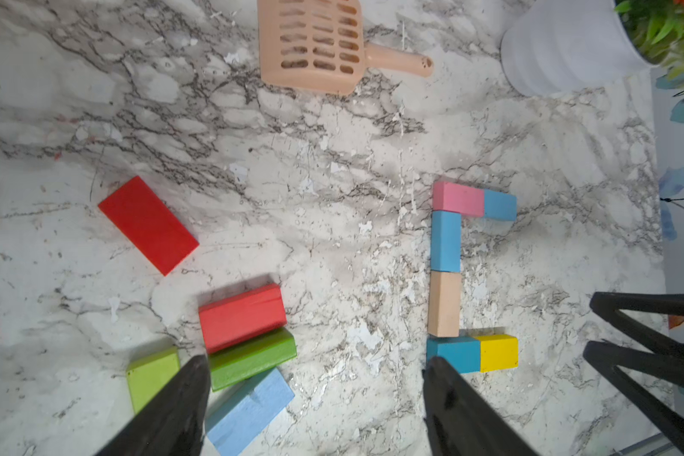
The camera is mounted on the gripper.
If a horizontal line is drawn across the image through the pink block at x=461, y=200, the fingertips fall below it.
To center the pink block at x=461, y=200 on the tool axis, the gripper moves 16 cm to the right and 5 cm down.
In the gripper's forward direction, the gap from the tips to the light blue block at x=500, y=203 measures 24 cm.
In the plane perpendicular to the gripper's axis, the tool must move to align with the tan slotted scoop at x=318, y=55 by 0 cm to the right and 8 cm up.
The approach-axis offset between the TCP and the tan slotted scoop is 21 cm.
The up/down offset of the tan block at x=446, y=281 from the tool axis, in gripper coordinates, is 11 cm down.
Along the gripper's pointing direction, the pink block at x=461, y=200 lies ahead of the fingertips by 22 cm.
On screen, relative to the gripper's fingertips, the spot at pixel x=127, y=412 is lower.
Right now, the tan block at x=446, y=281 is 24 cm from the gripper tips.
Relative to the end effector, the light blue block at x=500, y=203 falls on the right.
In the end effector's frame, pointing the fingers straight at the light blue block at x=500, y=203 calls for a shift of 22 cm to the right and 6 cm down.
